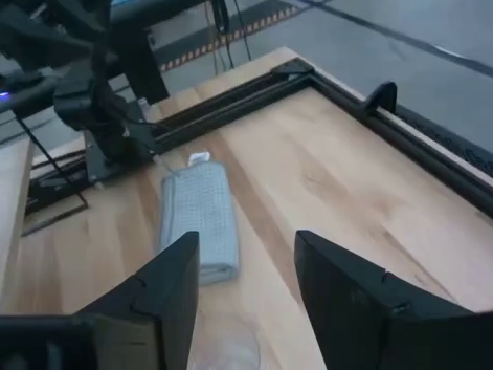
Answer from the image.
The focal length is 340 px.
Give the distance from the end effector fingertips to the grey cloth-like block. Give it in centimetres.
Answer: 35.4 centimetres
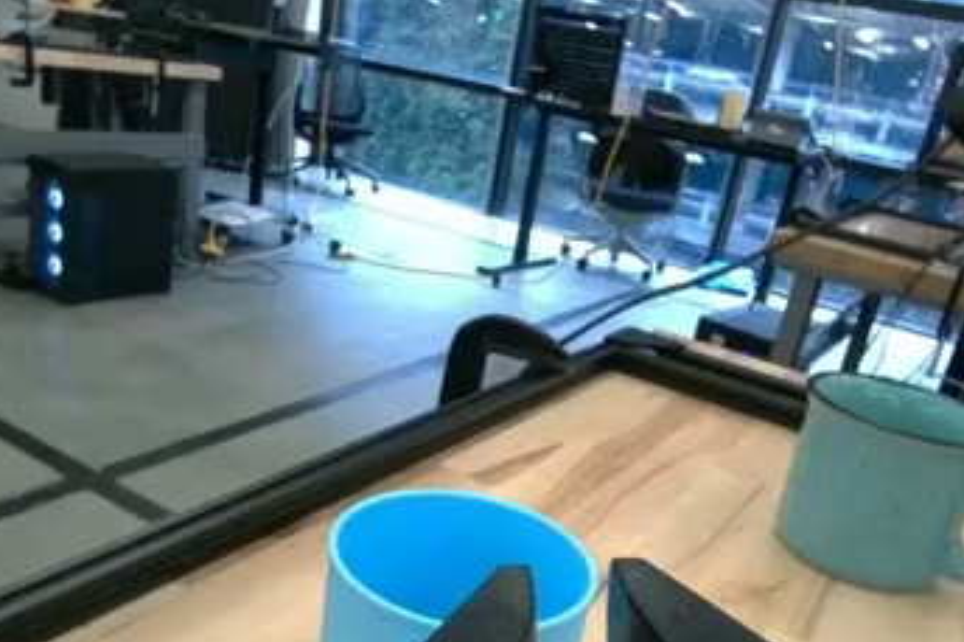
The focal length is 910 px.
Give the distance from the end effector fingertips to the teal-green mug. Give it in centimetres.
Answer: 43.2 centimetres
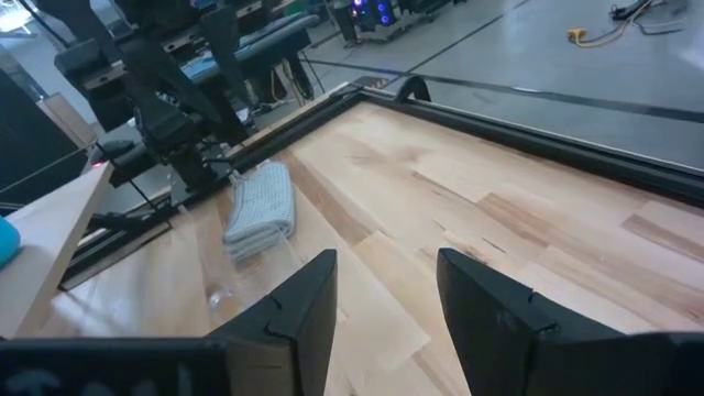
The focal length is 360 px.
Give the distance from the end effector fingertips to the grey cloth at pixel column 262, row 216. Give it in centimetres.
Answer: 40.2 centimetres
